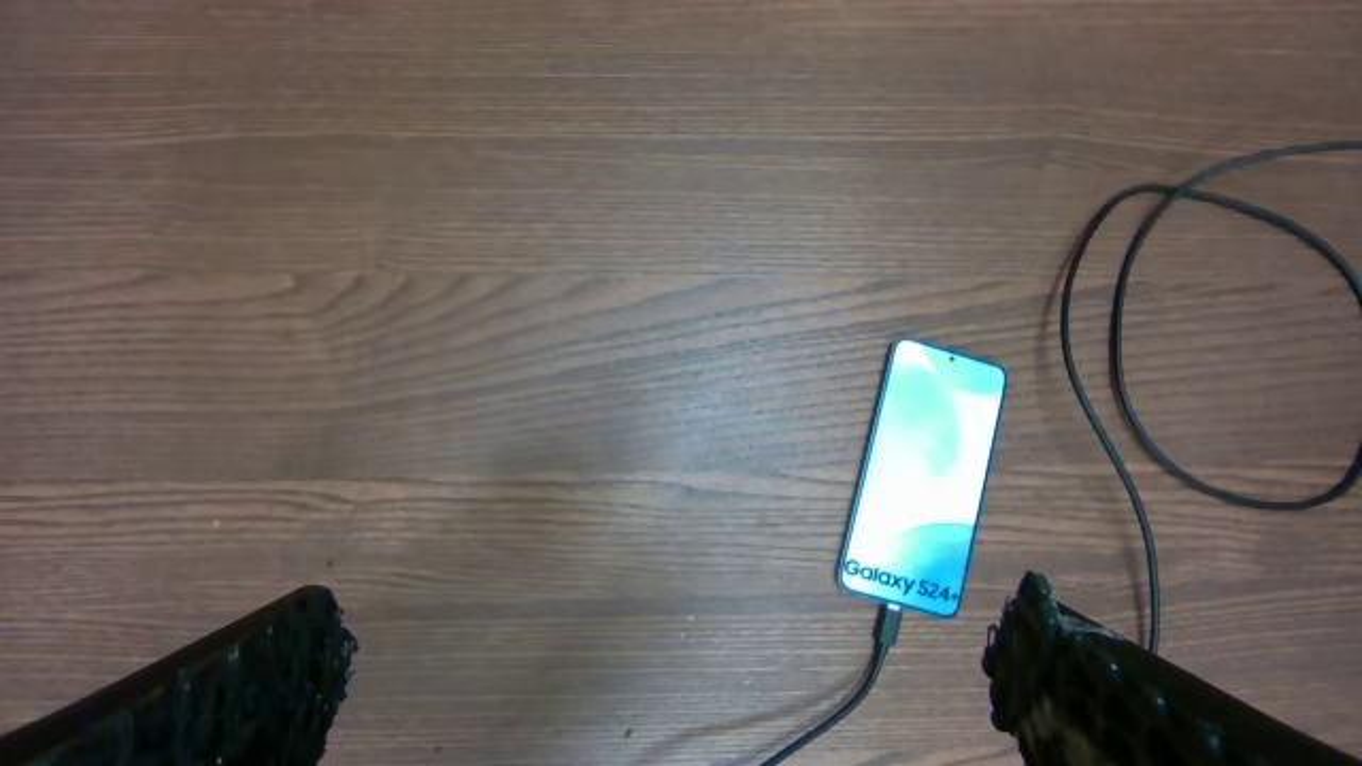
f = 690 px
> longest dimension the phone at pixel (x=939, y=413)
15.6 cm
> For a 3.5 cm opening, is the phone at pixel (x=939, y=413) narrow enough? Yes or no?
No
